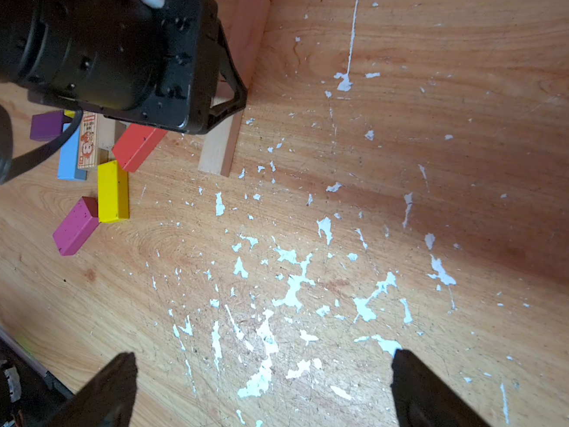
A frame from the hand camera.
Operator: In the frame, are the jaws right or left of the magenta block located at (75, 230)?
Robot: Right.
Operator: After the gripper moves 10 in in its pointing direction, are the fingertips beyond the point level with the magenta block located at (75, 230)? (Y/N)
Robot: Y.
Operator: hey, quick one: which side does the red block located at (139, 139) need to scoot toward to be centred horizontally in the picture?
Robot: Right.
